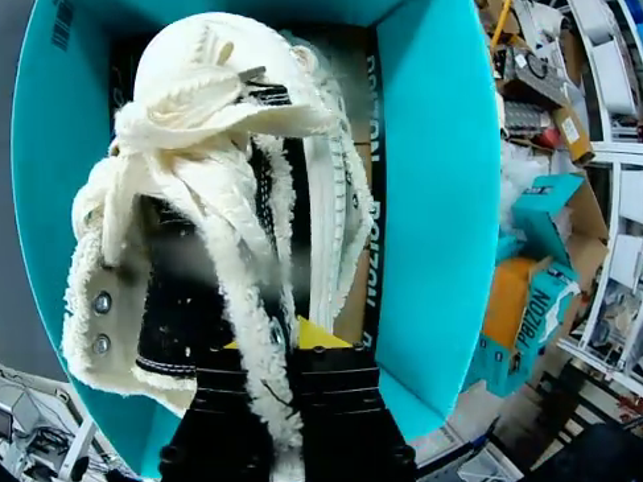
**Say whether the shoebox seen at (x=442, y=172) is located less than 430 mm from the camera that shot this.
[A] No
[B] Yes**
B

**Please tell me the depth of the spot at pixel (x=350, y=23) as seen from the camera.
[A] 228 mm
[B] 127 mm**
A

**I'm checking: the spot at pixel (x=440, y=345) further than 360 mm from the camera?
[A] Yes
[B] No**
B

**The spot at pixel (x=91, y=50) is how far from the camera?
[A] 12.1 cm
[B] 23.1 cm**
A

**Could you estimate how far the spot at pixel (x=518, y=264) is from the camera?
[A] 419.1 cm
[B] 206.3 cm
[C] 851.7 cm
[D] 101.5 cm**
D

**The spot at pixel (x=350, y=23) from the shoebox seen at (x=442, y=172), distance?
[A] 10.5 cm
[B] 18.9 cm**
B

